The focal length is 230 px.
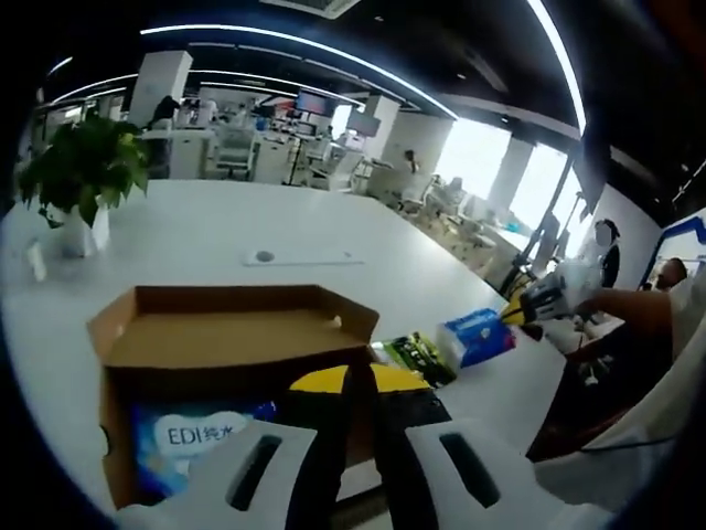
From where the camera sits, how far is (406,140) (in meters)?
5.641

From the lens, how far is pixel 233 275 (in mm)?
394

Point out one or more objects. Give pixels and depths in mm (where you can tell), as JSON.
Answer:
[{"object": "potted plant", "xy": [83, 166]}, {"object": "brown shoe box", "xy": [237, 342]}, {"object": "packet", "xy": [414, 353], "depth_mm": 371}]

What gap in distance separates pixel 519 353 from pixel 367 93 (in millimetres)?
6927

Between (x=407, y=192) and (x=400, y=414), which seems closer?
(x=400, y=414)

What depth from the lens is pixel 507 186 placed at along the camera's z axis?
12.966ft

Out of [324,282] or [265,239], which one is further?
[265,239]

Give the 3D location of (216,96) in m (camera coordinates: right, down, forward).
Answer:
(-3.810, -4.377, 4.040)

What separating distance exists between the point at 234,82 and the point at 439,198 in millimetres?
6006

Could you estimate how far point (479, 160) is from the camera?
4370mm

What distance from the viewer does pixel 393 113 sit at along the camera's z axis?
17.919 feet

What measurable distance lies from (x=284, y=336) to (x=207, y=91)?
6988 millimetres

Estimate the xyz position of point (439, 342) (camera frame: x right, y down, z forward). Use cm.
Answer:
(14.8, 15.1, 40.8)

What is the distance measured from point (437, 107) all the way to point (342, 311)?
6044 millimetres

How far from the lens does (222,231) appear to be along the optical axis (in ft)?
1.655

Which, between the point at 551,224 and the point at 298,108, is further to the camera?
the point at 298,108

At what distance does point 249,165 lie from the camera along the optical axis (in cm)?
252.0

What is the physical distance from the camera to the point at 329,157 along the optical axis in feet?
14.862
